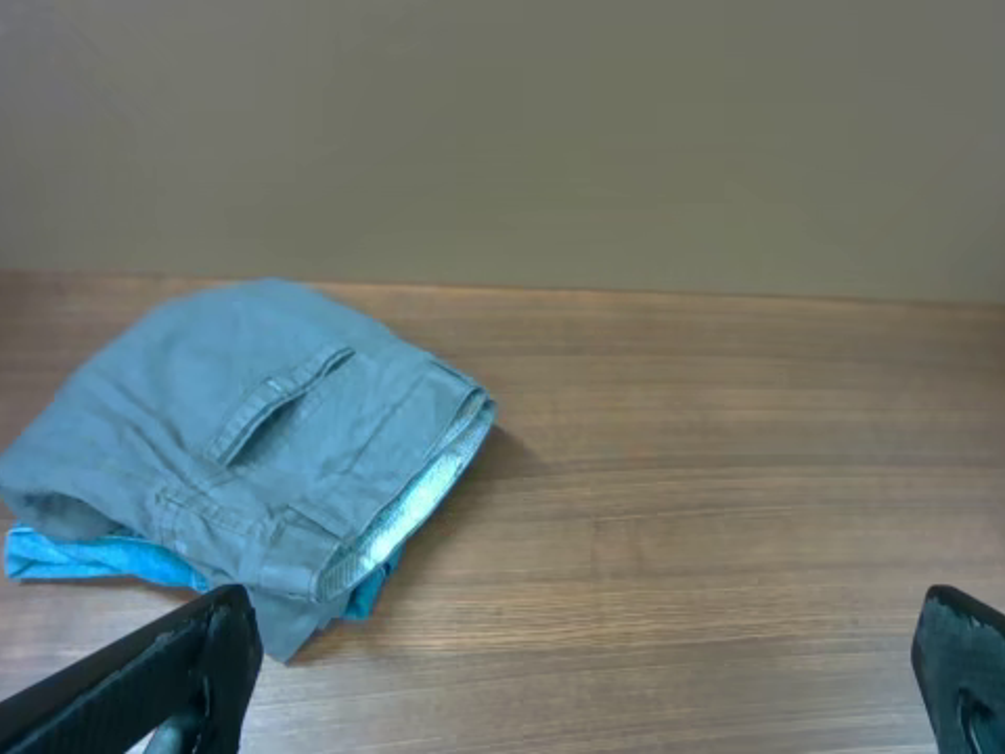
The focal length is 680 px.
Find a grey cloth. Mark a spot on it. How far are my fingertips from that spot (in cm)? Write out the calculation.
Where the fingertips would meet: at (584, 619), depth ≈ 9.5 cm
Grey cloth: at (262, 436), depth ≈ 47.3 cm
Forward = object depth − fingertip depth = 47.3 − 9.5 = 37.8 cm
Right of the fingertips ≈ -22.9 cm
Down from the fingertips ≈ 0.6 cm
Distance = √(forward² + right² + down²) = √(37.8² + (-22.9)² + 0.6²) = 44.2 cm
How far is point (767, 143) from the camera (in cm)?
61.6
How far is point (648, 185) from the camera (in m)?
0.640
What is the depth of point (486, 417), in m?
0.532
